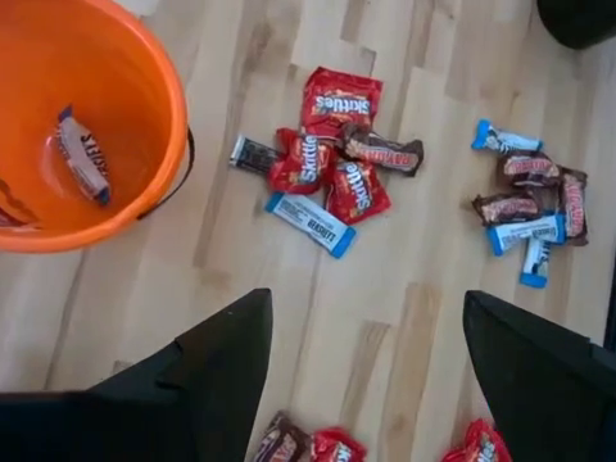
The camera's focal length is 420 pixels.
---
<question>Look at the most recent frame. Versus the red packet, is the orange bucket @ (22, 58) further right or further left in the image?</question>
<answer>left</answer>
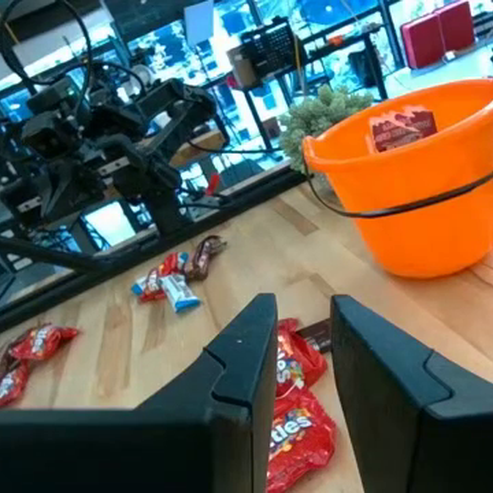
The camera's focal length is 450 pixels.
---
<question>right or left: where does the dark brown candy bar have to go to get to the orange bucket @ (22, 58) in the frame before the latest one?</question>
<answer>left</answer>
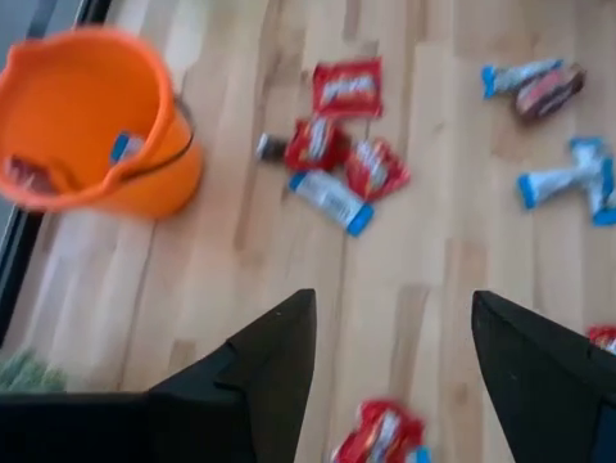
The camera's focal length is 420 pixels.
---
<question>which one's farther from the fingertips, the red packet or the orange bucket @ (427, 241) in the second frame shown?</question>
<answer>orange bucket</answer>
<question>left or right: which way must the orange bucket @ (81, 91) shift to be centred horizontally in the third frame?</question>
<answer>right</answer>
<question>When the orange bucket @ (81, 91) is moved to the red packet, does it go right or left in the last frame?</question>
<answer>right</answer>
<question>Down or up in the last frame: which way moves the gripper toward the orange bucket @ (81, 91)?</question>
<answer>up</answer>
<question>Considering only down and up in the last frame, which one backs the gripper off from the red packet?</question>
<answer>down</answer>
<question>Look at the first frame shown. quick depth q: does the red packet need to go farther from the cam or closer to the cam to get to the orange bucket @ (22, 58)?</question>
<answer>closer</answer>
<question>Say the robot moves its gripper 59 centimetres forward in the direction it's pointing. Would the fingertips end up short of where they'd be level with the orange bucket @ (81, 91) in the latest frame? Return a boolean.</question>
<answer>False</answer>
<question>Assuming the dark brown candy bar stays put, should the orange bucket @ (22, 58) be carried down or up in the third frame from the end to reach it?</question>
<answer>down</answer>
